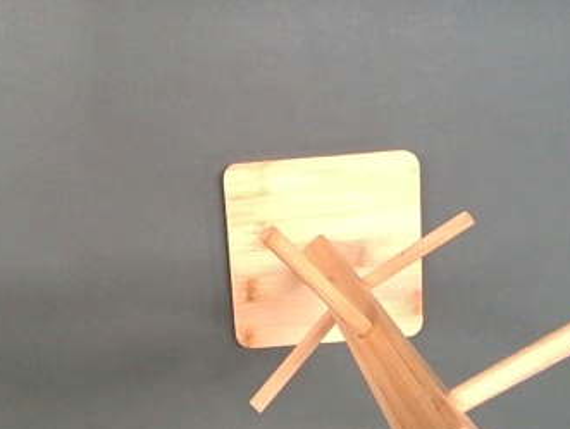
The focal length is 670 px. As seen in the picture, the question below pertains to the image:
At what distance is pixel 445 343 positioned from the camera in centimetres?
60.9

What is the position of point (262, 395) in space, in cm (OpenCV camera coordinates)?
(-1.5, 11.3, 41.9)

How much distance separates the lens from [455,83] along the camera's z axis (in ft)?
1.875

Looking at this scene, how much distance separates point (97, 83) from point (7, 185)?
11.6 centimetres

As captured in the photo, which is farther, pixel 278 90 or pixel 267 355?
pixel 267 355

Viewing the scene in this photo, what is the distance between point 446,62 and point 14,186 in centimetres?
37.4

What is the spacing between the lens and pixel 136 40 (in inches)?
21.12

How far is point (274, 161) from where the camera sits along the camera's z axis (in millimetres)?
564

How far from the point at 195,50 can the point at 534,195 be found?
30.9 centimetres

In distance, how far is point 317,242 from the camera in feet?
1.835

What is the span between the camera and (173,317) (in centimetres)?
57.8

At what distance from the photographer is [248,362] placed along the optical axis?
0.592 m

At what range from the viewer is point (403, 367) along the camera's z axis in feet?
0.988

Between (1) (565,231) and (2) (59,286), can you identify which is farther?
(1) (565,231)

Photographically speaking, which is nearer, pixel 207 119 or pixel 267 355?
pixel 207 119

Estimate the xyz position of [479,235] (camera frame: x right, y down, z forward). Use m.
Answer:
(0.163, 0.018, 0.595)

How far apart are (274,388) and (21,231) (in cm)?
27.2

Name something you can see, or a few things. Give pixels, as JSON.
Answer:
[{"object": "wooden rack", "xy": [353, 307]}]
